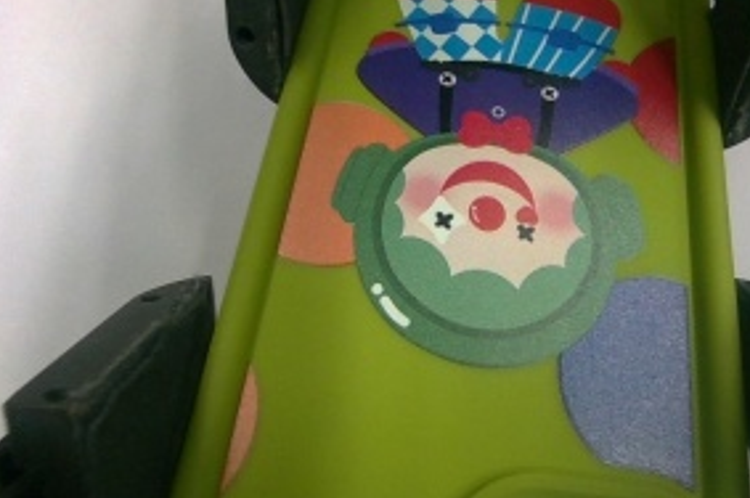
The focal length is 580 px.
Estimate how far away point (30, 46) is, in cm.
19.8
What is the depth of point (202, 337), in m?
0.079
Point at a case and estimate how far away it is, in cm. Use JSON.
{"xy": [438, 414], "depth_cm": 7.7}
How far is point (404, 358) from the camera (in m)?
0.080
